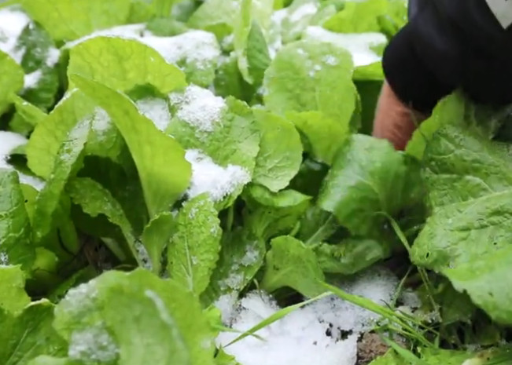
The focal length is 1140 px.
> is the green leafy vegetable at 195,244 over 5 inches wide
No
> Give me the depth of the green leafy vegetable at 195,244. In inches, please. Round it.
Approx. 46 inches
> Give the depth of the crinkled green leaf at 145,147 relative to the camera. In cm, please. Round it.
Approx. 116 centimeters
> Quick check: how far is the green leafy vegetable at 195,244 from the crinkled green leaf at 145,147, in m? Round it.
Approx. 0.11 meters
